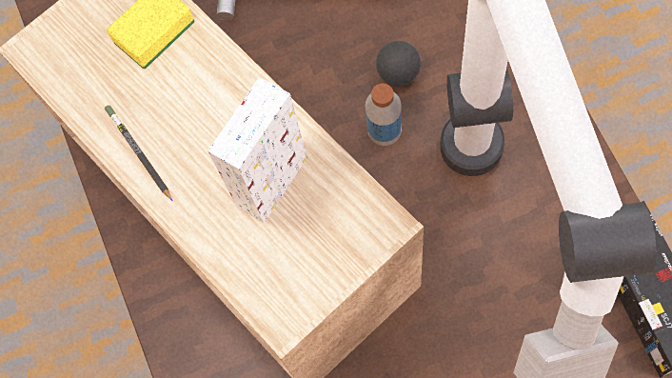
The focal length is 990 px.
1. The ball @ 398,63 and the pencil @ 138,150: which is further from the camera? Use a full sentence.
Between the pencil @ 138,150 and the ball @ 398,63, the one that lies farther from the camera is the ball.
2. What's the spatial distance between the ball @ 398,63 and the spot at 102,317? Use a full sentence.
The distance from the ball @ 398,63 to the spot at 102,317 is 100 cm.
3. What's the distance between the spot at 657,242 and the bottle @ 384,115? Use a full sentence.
The bottle @ 384,115 lies at a distance from the spot at 657,242 of about 40 cm.
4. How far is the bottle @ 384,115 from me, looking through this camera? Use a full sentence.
Looking through the camera, the bottle @ 384,115 is about 136 cm away.
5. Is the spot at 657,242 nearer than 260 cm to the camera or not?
Yes
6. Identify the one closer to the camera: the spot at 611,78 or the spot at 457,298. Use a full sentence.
Checking the spot at 611,78 against the spot at 457,298, the one with less depth is the spot at 457,298.
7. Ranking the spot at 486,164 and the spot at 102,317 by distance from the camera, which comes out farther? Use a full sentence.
As for the spot at 486,164 and the spot at 102,317, the farther away is the spot at 102,317.
